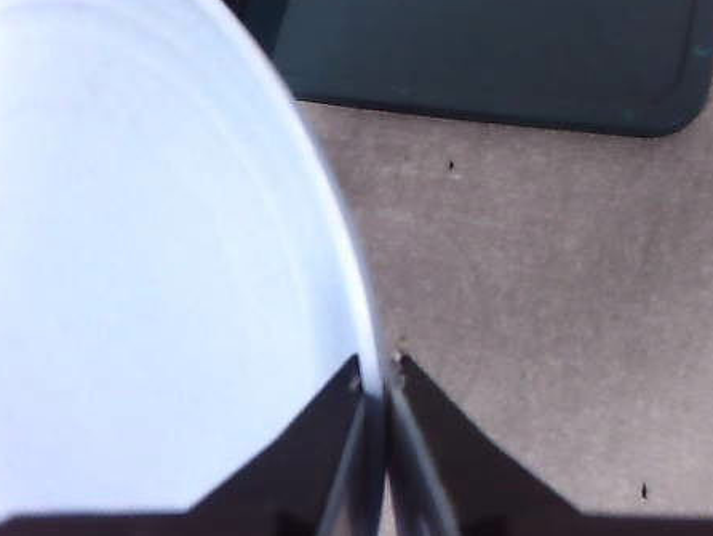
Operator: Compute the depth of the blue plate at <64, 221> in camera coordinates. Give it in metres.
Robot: 0.175
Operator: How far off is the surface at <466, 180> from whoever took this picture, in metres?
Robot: 0.346
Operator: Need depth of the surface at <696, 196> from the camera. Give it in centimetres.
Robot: 30.7
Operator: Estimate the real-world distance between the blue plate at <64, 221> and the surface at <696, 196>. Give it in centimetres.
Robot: 25.5
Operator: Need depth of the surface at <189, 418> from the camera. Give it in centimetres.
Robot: 17.0
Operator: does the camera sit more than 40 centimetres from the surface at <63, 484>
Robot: nope
